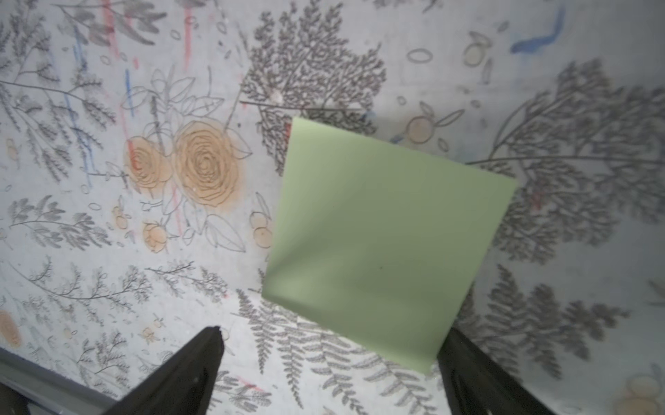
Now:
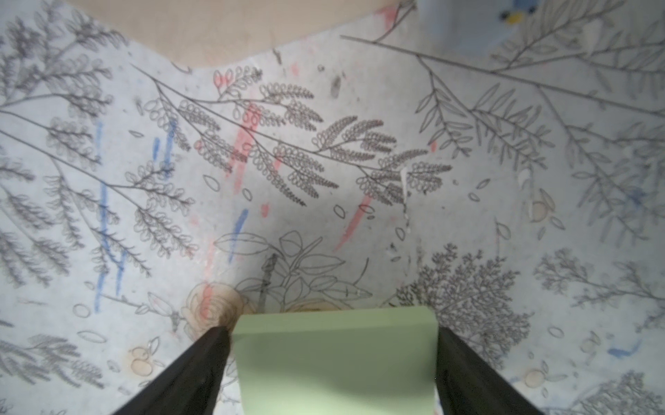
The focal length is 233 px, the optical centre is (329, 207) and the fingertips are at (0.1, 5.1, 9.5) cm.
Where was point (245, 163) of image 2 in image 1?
[114, 33]
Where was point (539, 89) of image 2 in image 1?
out of view
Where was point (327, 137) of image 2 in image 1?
out of view
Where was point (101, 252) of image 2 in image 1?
[79, 142]
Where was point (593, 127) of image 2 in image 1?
out of view
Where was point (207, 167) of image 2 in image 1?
[99, 49]
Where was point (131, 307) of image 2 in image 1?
[102, 177]
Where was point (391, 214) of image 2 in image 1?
[208, 13]
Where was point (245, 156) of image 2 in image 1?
[112, 27]
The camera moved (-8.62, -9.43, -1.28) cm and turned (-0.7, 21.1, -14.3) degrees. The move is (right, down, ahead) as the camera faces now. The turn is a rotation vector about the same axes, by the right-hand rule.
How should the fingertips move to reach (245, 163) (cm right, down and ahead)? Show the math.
In image 1: (114, 33)
Lens distortion: small
With the camera's turn undone = (114, 33) rotated by (0.7, -21.1, 14.3) degrees = (-44, -165)
Disparity in y = -165 - 163 = -328 px
Pixels from centre = -165 - 207 = -372 px
Depth = (focal length * move down - pixels from centre * move ahead) / disparity = (233 * (-9.43) - (-372) * (-1.28)) / (-328) = (-2197.19 - 476.16) / (-328) = -2673.35 / (-328) = 8.2 cm
Right of the camera ≈ -3.0 cm
Down from the camera ≈ -1.4 cm
Offset = (right, down, depth) - fingertips = (-3.0, -1.4, 8.2) - (0.1, 5.1, 9.5) = (-3.1, -6.5, -1.3) cm
Between the fingers? no
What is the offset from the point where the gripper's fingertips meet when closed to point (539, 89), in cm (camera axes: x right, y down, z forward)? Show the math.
In image 1: out of view, so can't triangulate
Estimated depth ≈ 8.1 cm
Right of the camera ≈ 7.3 cm
Down from the camera ≈ -3.9 cm
Offset = (right, down, depth) - fingertips = (7.3, -3.9, 8.1) - (0.1, 5.1, 9.5) = (7.2, -9.0, -1.4) cm
Between the fingers? no
